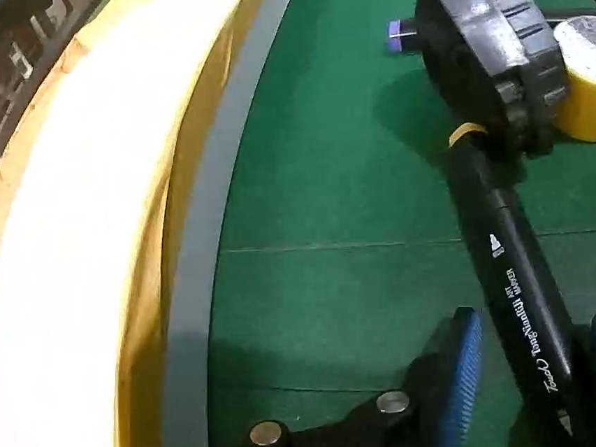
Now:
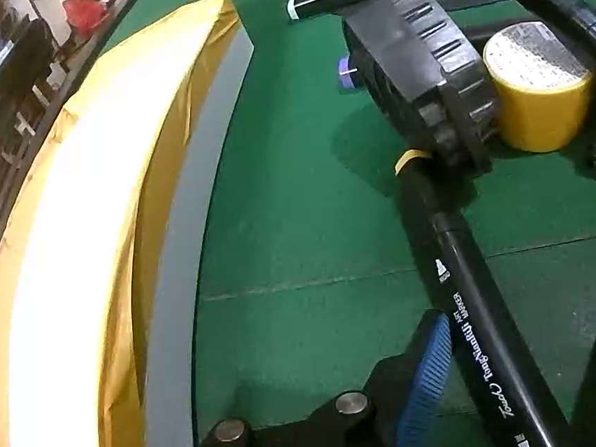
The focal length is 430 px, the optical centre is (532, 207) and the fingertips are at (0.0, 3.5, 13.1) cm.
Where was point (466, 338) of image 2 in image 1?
[517, 313]
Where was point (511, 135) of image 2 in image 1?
[564, 121]
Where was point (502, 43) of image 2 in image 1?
[569, 32]
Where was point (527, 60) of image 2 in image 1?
[592, 53]
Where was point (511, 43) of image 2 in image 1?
[577, 34]
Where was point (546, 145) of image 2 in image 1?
out of view
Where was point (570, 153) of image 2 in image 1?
out of view
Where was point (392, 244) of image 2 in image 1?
[438, 214]
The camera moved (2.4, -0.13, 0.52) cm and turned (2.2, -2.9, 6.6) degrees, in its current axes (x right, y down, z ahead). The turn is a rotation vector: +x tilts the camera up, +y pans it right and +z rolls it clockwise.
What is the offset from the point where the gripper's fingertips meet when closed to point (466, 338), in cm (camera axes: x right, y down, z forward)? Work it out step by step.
Match in image 1: (517, 313)
Lens distortion: small
Without the rotation = (517, 313) rotated by (-2.2, 2.9, -6.6) degrees = (552, 330)
Disparity in x = 552 - 466 = 86 px
Pixels from centre = 552 - 532 = 20 px
Depth = (focal length × move right - pixels from centre × move ahead) / disparity = (430 × 2.4 - 20 × 0.52) / 86 = (1032 - 10.4) / 86 = 1021.6 / 86 = 11.9 cm
Right of the camera = (x - centre x) × depth / focal length = (466 - 532) × 11.9 / 430 = -1.8 cm
Down from the camera = (y - centre y) × depth / focal length = (338 - 207) × 11.9 / 430 = 3.6 cm
Offset = (right, down, depth) - fingertips = (-1.8, 3.6, 11.9) - (0.0, 3.5, 13.1) = (-1.8, 0.1, -1.2) cm
Between the fingers? yes
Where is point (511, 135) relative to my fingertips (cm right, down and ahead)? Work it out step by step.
Match in image 1: (564, 121)
Lens distortion: small
Without the rotation = (564, 121) rotated by (-2.2, 2.9, -6.6) degrees = (576, 133)
Disparity in x = 576 - 511 = 65 px
Pixels from centre = 576 - 532 = 44 px
Depth = (focal length × move right - pixels from centre × move ahead) / disparity = (430 × 2.4 - 44 × 0.52) / 65 = (1032 - 22.88) / 65 = 1009.12 / 65 = 15.5 cm
Right of the camera = (x - centre x) × depth / focal length = (511 - 532) × 15.5 / 430 = -0.8 cm
Down from the camera = (y - centre y) × depth / focal length = (135 - 207) × 15.5 / 430 = -2.6 cm
Offset = (right, down, depth) - fingertips = (-0.8, -2.6, 15.5) - (0.0, 3.5, 13.1) = (-0.8, -6.1, 2.4) cm
Between the fingers? no
